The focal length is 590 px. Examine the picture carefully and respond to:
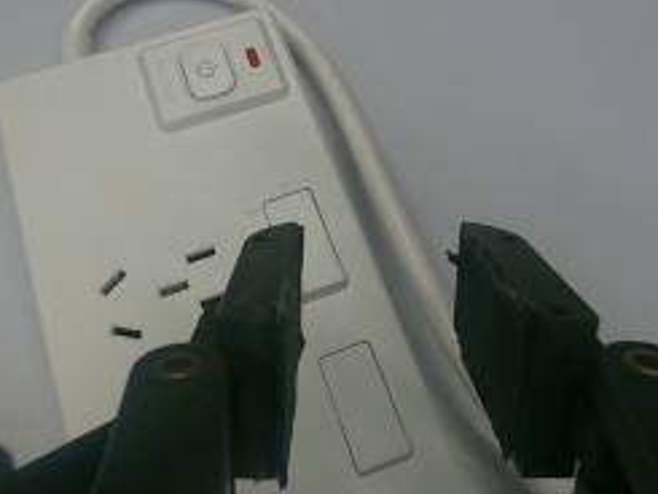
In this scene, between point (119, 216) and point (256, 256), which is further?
point (119, 216)

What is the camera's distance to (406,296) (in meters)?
0.174

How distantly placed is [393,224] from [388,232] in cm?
1.3

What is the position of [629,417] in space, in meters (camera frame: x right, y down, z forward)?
(0.031, 0.018, 0.061)

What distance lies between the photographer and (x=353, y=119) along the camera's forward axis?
0.182m

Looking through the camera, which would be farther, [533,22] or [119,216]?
[533,22]

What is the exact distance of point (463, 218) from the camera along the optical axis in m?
0.185

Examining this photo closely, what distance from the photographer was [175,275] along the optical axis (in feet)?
0.500

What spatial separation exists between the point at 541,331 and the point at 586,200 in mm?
131

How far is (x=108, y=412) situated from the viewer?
0.142 meters

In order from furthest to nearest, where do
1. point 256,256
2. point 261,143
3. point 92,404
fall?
point 261,143 → point 92,404 → point 256,256

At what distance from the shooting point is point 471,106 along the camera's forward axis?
0.197m

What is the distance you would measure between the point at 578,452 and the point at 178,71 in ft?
0.473

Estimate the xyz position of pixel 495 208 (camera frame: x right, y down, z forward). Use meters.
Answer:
(0.053, -0.013, 0.186)

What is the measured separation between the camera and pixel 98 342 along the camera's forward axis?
0.147 meters

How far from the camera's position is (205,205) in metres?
0.158

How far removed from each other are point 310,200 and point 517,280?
3.38 inches

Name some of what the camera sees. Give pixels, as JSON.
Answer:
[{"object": "white cord", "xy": [353, 116]}]
